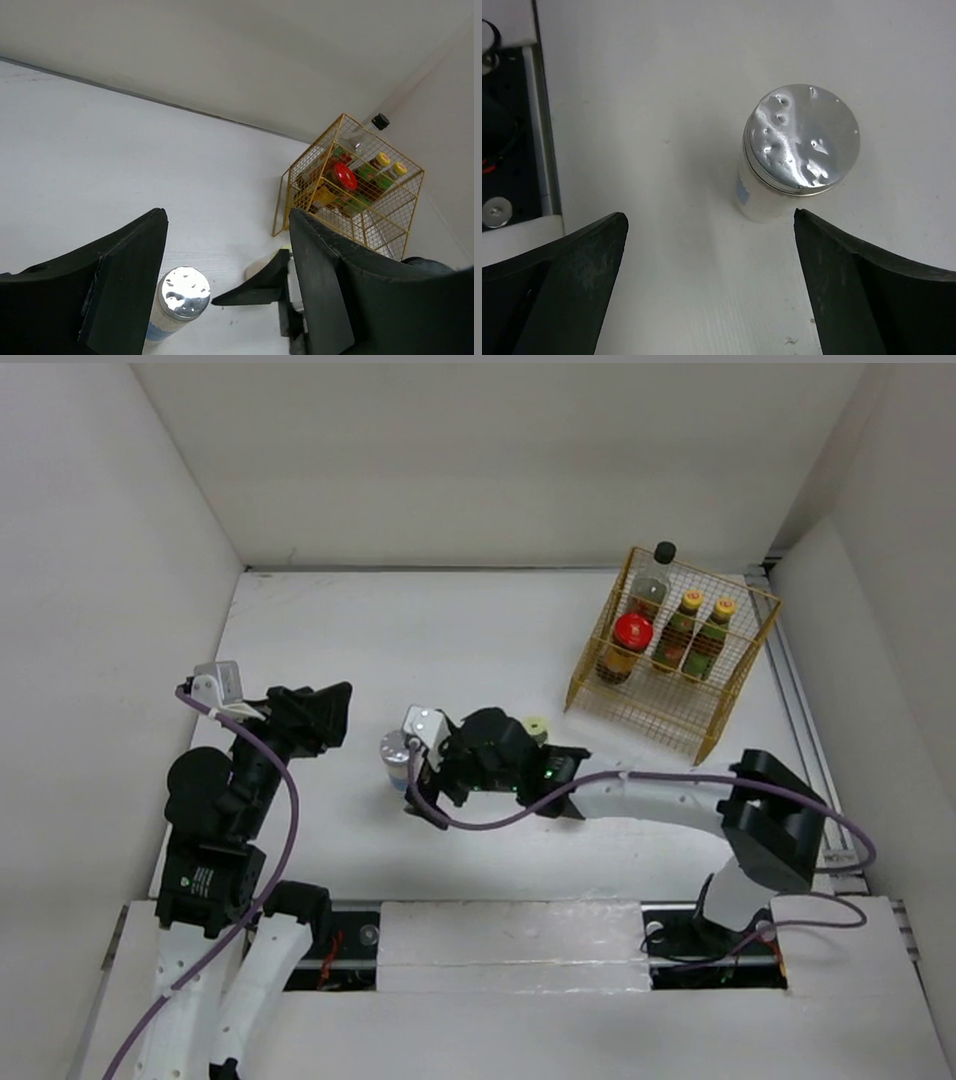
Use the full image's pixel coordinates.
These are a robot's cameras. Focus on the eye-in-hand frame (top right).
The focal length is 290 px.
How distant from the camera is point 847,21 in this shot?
33.6 cm

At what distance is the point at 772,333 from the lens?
0.843 feet

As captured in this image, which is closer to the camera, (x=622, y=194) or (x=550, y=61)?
(x=622, y=194)

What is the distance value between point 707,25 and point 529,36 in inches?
7.93

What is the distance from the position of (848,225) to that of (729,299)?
5.21 inches

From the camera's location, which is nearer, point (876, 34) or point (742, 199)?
point (742, 199)

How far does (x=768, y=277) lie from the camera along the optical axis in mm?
269

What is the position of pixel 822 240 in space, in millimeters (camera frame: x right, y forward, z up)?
(38, 110, -23)

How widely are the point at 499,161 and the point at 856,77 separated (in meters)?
0.382

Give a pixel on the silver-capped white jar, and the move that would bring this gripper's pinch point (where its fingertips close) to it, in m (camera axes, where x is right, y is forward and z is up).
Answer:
(797, 151), offset (0.043, -0.006, 0.033)

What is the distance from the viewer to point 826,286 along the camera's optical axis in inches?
4.15

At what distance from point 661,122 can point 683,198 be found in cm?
8.4

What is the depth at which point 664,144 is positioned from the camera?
299 mm

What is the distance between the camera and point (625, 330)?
0.842ft

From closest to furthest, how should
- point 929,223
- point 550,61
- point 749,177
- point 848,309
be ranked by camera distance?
1. point 848,309
2. point 749,177
3. point 929,223
4. point 550,61

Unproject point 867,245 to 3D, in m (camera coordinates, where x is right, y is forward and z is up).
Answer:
(0.048, 0.096, -0.022)

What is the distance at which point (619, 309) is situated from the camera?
26.1 cm

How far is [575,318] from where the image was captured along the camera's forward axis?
0.097 m
